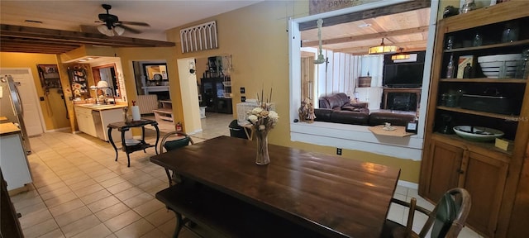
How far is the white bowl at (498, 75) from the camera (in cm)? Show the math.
Edge pixels: (483, 74), (513, 74)
Actual size ~ 24.9 cm
Size in pixels = 513 - 483 = 30 px
Focal length ~ 220 px
Distance from the camera = focal length * actual size / size in pixels = 220 * 24.9 / 30 = 182.6 cm
